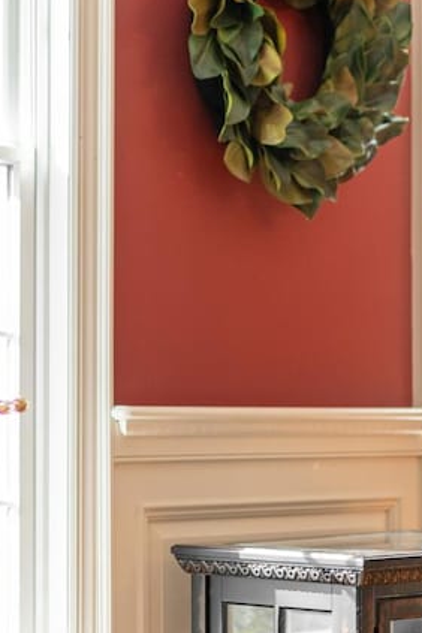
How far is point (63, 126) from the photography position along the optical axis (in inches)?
151

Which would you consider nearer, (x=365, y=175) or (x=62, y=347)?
(x=62, y=347)

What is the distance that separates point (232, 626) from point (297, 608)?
8.3 inches

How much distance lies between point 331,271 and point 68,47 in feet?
3.19

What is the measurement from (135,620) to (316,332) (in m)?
0.92

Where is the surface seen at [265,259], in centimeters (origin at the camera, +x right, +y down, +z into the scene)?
(14, -14, 422)

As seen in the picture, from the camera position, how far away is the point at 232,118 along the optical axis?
397 centimetres

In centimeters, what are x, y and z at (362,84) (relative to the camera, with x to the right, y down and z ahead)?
(39, -59, 430)

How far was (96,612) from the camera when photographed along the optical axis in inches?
151

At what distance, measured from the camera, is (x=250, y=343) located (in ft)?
13.7

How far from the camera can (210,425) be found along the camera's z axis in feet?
13.1

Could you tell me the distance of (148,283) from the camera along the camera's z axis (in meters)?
3.95

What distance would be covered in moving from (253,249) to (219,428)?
0.48m

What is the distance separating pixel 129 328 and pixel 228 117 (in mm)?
549

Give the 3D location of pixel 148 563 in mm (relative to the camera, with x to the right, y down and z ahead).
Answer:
(-146, 578, 3909)

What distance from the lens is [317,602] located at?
141 inches

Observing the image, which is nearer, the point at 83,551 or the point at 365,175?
the point at 83,551

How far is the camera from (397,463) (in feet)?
14.8

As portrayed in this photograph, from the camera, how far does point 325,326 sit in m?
4.36

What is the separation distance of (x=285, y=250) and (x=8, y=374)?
2.74ft
